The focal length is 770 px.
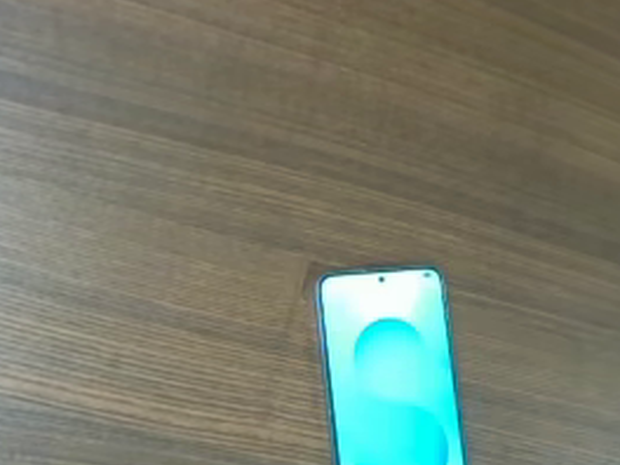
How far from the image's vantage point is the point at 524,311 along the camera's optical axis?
422 mm

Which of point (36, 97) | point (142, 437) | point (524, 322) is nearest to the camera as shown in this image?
point (142, 437)

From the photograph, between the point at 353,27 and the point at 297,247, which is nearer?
the point at 297,247

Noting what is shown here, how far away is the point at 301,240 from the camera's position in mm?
403

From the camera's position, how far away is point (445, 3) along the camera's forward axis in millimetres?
454

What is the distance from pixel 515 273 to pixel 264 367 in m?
0.152

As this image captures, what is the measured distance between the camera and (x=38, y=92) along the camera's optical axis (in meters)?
0.391

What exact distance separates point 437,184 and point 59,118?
0.197 meters

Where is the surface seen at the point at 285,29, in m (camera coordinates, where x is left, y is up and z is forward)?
(0.012, 0.111, 0.427)

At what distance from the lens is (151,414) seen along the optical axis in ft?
1.212

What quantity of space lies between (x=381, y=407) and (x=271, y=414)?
0.056 m

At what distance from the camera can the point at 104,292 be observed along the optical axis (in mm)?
377

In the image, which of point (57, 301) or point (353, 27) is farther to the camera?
point (353, 27)

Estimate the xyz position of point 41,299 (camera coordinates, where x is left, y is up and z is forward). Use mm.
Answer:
(122, -31, 370)

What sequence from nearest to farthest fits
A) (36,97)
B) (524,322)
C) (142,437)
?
(142,437)
(36,97)
(524,322)

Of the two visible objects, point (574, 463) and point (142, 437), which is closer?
point (142, 437)

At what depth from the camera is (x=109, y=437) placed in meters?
0.363

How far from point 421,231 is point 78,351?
0.184 meters

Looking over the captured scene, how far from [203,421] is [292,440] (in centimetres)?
4.5

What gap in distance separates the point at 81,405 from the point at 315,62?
0.213 metres

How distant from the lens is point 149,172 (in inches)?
15.53

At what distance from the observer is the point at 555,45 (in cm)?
46.5

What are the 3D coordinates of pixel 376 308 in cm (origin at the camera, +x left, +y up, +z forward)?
(-3.6, -4.0, 40.0)
